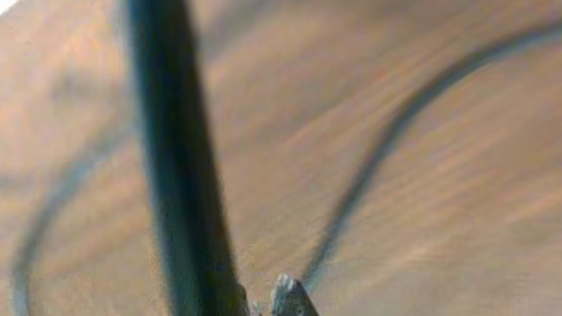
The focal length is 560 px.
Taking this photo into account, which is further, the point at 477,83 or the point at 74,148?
the point at 74,148

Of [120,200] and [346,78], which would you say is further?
[120,200]

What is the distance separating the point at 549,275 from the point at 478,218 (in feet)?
0.11

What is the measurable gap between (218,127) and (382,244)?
98 mm

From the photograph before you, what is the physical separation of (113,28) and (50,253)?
0.13 meters

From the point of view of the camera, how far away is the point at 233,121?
0.914 feet

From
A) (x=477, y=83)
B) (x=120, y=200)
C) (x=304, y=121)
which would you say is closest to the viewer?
(x=477, y=83)

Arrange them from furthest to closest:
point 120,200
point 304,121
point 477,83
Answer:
1. point 120,200
2. point 304,121
3. point 477,83

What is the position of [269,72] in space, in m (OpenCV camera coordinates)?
(-0.006, -0.042, 0.275)

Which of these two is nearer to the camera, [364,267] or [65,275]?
[364,267]

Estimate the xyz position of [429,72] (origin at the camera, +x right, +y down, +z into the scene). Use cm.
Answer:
(6.6, -3.8, 25.4)

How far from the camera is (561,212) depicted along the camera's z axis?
234mm

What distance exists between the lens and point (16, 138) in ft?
1.04

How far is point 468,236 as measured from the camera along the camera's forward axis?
243 millimetres

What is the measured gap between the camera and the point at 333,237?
25.9 cm

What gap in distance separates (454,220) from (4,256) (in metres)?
0.24

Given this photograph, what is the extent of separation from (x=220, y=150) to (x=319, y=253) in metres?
0.07

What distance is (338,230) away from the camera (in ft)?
0.85

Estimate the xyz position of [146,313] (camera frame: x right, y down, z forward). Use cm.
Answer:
(-6.9, 7.9, 28.2)

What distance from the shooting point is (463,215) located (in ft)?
0.80

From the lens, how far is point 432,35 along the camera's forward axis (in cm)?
25.5

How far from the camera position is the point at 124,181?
0.961 ft

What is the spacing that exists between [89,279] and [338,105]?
0.16 meters
